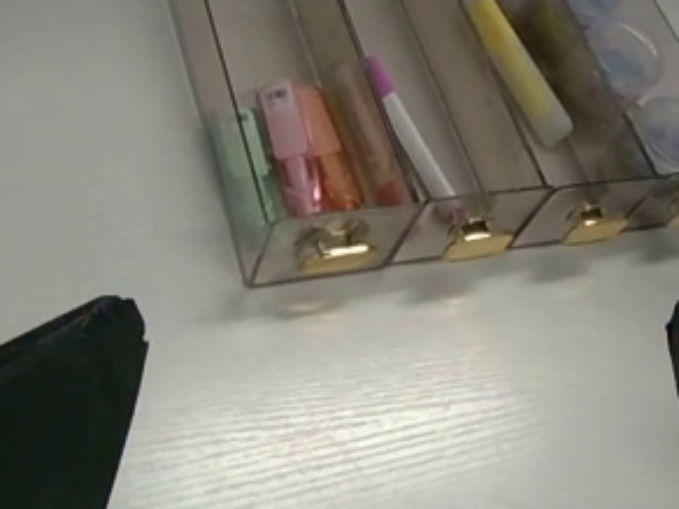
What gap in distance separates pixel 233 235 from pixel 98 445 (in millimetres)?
343

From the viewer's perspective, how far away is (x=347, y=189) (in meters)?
0.509

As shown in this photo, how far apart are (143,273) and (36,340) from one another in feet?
1.112

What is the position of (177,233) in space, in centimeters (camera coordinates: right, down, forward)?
(-8.1, -1.1, 47.6)

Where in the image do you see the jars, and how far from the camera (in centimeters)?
(619, 59), 57.0 centimeters

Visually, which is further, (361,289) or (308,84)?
(308,84)

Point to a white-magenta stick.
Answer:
(405, 126)

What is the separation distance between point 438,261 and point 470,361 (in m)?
0.062

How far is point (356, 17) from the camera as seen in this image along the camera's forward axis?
58.7cm

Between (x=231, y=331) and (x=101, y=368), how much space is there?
1.049 feet

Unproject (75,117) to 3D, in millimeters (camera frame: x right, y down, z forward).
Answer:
(-138, -73, 495)

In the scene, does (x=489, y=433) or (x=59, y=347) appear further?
(x=489, y=433)

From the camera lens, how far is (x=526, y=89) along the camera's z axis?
58.2 cm

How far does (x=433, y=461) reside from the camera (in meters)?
0.451

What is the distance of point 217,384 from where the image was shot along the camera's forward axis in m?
0.443

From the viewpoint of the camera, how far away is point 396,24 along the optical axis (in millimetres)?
593

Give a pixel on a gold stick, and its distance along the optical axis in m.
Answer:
(519,68), 0.586 m

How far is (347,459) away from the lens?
1.445 feet

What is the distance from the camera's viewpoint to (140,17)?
54.1 cm

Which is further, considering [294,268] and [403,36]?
[403,36]
